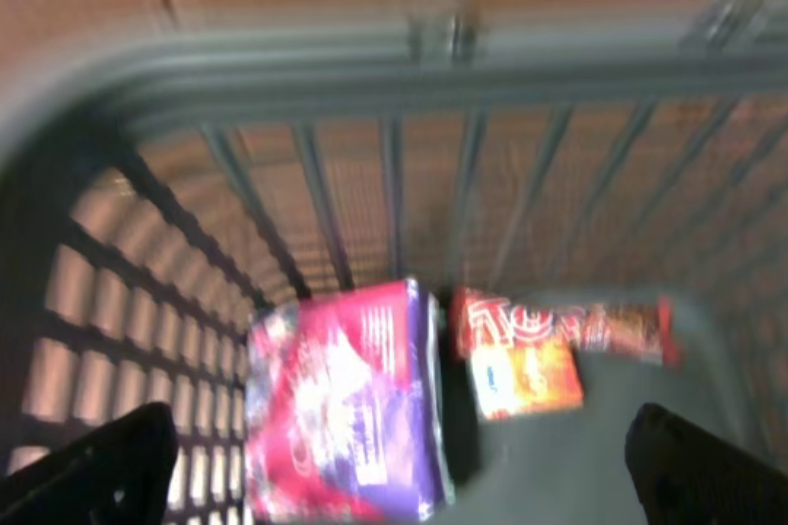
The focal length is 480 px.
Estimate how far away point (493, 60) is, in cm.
16.4
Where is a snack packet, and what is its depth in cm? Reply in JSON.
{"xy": [345, 454], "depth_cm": 27.2}
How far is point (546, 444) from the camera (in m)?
0.345
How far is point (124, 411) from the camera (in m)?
0.204
